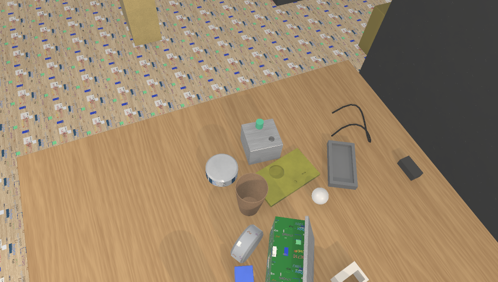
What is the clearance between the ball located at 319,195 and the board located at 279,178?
3.1 centimeters
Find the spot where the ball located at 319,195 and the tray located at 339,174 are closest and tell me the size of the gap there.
2.7 centimeters
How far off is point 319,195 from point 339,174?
10.9 centimeters
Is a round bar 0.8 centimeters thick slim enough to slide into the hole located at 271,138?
Yes
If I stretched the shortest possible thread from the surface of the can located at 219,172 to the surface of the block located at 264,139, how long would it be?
3.5 centimeters
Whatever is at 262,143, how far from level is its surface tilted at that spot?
0°
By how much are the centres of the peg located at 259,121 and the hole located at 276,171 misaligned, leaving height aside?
11.5 centimeters
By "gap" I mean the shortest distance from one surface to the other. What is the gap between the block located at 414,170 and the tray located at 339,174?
12.4 centimeters
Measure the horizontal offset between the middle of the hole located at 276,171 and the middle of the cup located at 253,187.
12.2 centimeters
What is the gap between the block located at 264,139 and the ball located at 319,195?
13.3 centimeters
